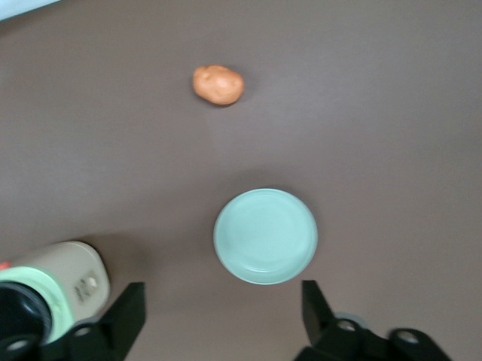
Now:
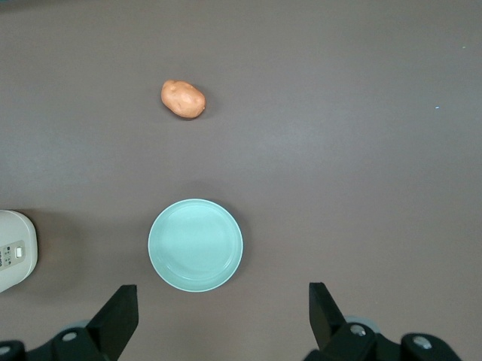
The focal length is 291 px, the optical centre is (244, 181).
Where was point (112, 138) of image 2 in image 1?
[151, 145]
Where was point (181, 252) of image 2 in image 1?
[251, 246]
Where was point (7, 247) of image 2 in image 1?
[81, 280]
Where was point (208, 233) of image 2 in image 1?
[274, 222]
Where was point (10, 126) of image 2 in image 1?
[45, 156]
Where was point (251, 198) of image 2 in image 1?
[312, 175]
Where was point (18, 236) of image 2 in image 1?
[86, 266]
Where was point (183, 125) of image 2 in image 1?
[223, 113]
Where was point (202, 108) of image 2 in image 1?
[242, 90]
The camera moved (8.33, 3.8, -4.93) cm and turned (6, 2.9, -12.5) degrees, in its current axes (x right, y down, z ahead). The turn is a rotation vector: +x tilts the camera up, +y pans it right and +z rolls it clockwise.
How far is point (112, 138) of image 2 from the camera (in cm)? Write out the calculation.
Match in image 1: (151, 145)
Lens distortion: small
With the camera's turn undone = (151, 145) rotated by (-6, -2.9, 12.5) degrees = (143, 154)
Disparity in x = 143 − 112 = 31 px
Pixels from centre = 143 − 244 = -101 px
Depth = (focal length × move right − pixels from centre × move ahead) / disparity = (291 × 8.33 − (-101) × (-4.93)) / 31 = (2424.03 − 497.93) / 31 = 1926.1 / 31 = 62.1 cm
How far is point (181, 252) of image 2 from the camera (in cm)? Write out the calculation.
Match in image 1: (251, 246)
Lens distortion: small
With the camera's turn undone = (251, 246) rotated by (-6, -2.9, 12.5) degrees = (218, 277)
Disparity in x = 218 − 181 = 37 px
Pixels from centre = 218 − 244 = -26 px
Depth = (focal length × move right − pixels from centre × move ahead) / disparity = (291 × 8.33 − (-26) × (-4.93)) / 37 = (2424.03 − 128.18) / 37 = 2295.85 / 37 = 62.0 cm
